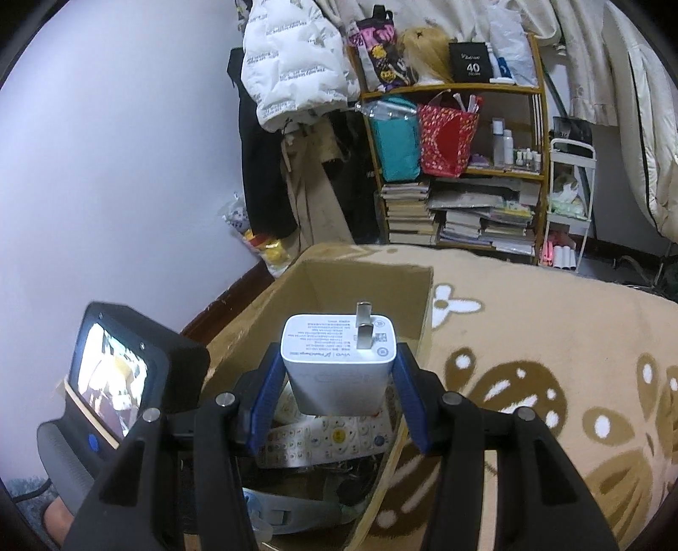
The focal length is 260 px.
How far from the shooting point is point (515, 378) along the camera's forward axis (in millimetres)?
219

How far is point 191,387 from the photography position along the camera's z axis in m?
0.092

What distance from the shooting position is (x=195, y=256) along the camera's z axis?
1029 mm

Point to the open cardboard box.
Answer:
(368, 276)

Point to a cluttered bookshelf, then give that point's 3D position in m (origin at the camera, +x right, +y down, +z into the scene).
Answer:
[458, 169], at (0.410, -0.383, 0.769)

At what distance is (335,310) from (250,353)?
126mm

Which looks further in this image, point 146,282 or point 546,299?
point 146,282

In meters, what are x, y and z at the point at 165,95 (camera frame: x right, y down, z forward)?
(-0.726, -0.784, 0.705)

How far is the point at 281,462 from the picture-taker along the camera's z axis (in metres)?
0.186

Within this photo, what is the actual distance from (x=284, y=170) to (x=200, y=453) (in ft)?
3.327

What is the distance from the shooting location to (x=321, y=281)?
29.3 centimetres

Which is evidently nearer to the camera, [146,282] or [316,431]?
[316,431]

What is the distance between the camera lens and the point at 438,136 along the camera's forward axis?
723mm

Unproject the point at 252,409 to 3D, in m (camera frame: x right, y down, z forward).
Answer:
(-0.027, 0.040, 0.073)

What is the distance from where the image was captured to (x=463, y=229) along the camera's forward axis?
963 millimetres

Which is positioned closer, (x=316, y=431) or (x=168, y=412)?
(x=168, y=412)

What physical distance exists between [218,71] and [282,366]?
4.548 feet

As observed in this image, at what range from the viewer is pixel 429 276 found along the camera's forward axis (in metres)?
0.226

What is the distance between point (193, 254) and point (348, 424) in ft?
3.548

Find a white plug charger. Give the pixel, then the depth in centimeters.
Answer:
(339,359), 10.4 centimeters
